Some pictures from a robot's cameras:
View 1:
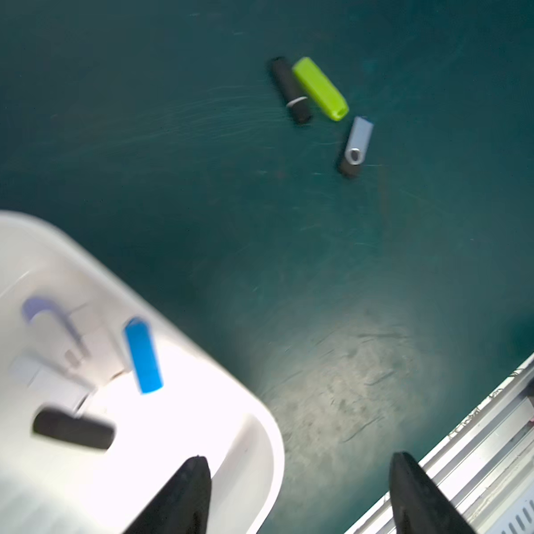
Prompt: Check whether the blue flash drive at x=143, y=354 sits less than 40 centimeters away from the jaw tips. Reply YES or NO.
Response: YES

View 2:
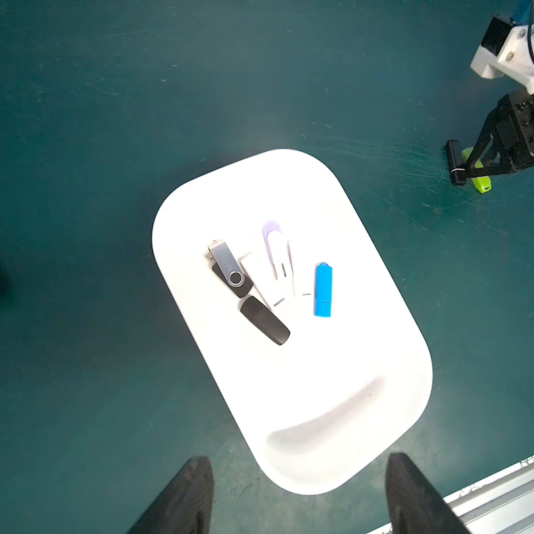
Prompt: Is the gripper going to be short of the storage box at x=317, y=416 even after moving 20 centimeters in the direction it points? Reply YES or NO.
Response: NO

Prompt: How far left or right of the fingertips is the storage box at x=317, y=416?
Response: 1.4 centimeters right

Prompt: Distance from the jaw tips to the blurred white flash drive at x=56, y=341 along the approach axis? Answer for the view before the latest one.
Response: 11.5 centimeters

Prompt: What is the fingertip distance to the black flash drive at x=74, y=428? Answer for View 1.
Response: 21.6 centimeters

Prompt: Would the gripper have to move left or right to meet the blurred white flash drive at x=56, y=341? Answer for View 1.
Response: Left

